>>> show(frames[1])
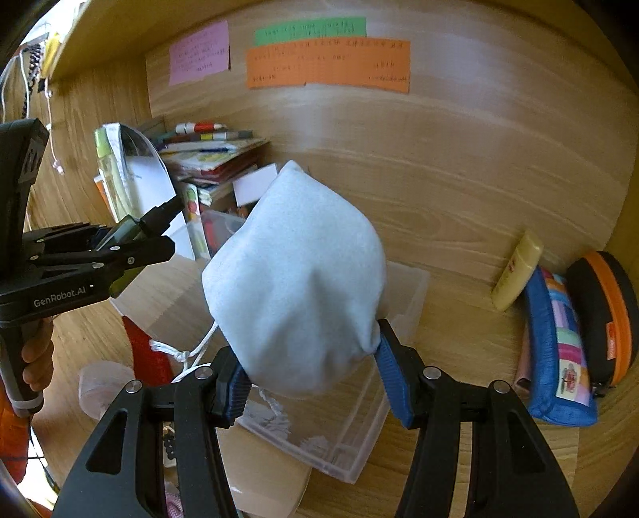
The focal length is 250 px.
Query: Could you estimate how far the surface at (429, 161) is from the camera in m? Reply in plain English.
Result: That's 0.234 m.
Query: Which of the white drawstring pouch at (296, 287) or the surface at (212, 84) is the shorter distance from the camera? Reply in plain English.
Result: That's the white drawstring pouch at (296, 287).
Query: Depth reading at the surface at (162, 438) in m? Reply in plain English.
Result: Roughly 0.057 m from the viewpoint.
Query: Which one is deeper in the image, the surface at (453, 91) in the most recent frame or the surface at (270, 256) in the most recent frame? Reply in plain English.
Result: The surface at (453, 91) in the most recent frame, by depth.
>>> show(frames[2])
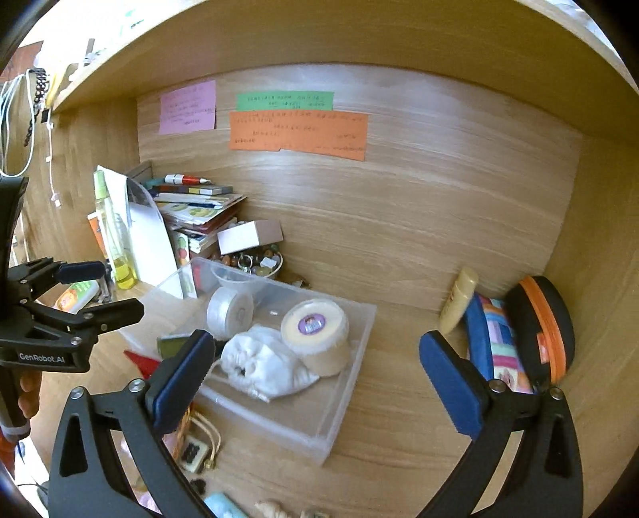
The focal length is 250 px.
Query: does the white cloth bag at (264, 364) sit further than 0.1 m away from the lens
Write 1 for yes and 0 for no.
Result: 1
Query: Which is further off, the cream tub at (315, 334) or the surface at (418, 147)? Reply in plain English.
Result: That would be the surface at (418, 147).
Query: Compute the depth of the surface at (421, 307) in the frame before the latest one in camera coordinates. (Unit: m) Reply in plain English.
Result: 0.160 m.
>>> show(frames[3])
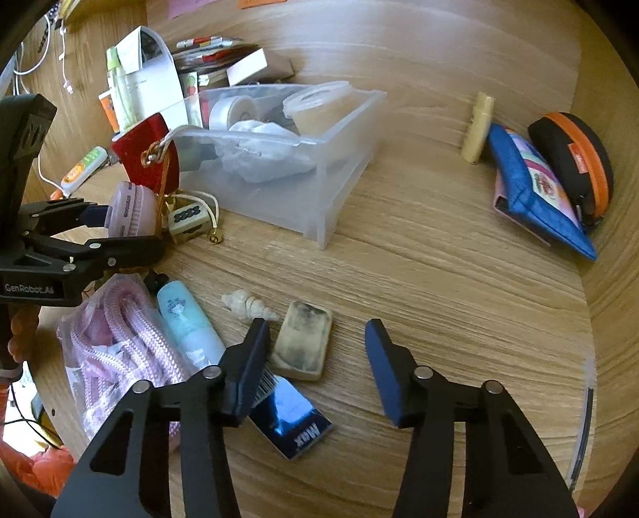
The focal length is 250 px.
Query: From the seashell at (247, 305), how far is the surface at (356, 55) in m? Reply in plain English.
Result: That's roughly 0.352 m.
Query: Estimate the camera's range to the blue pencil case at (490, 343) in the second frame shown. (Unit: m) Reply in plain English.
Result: It's about 0.226 m away.
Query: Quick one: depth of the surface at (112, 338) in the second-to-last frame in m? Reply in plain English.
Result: It's roughly 0.262 m from the lens.
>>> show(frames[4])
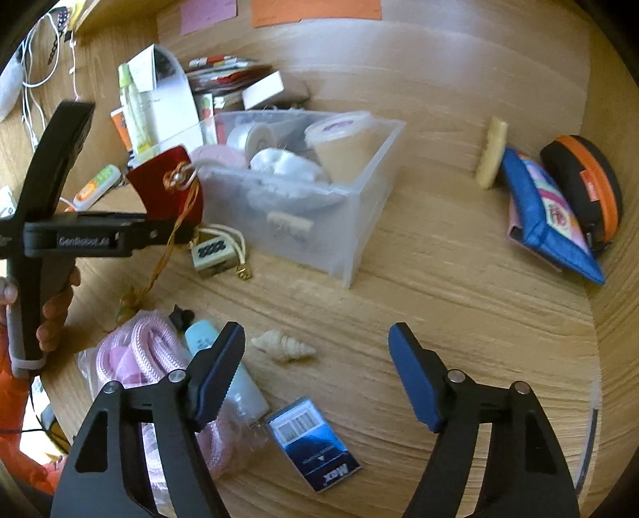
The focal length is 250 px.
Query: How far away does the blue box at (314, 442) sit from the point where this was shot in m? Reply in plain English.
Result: Estimated at 0.098 m.
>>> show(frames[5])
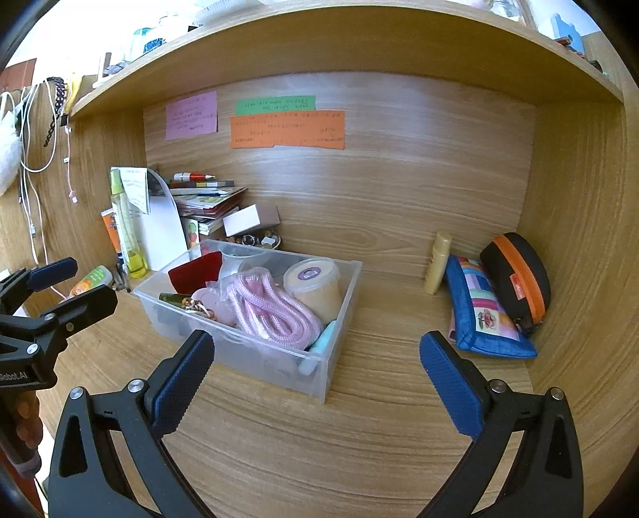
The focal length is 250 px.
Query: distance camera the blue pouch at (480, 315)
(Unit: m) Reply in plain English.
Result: I'd estimate 0.240 m.
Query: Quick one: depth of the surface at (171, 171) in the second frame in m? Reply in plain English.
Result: Looks like 0.396 m.
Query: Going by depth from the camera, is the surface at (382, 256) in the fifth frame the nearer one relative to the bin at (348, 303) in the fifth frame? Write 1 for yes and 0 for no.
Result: 0
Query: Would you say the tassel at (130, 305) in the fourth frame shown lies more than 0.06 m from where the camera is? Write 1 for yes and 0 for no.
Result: 1
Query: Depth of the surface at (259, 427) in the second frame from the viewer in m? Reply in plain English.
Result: It's roughly 0.160 m from the lens.
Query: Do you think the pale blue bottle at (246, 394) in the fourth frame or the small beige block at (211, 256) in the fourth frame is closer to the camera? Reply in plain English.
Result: That's the pale blue bottle.
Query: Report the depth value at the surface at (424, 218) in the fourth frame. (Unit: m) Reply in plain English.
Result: Approximately 0.224 m.
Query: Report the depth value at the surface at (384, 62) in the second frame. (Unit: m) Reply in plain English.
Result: I'd say 0.205 m.
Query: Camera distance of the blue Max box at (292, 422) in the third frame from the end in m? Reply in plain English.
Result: Its depth is about 0.094 m.
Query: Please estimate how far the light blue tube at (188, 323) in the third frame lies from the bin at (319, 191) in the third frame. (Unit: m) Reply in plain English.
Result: Looks like 0.102 m.
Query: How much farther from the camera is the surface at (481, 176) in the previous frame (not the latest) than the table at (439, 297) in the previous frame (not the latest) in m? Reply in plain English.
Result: It's 0.102 m farther away.
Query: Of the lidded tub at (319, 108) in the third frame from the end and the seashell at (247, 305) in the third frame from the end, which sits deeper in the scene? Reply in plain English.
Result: The more distant is the lidded tub.
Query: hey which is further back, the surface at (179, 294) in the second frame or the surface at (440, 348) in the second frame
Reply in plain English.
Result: Looks like the surface at (179, 294) in the second frame.
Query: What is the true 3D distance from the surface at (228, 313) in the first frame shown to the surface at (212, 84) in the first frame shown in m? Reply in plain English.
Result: approx 0.365 m
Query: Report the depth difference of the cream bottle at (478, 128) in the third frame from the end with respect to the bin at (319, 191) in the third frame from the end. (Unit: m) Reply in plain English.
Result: The gap is 0.089 m.
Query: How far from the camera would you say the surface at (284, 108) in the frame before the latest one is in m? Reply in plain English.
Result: Roughly 0.303 m.
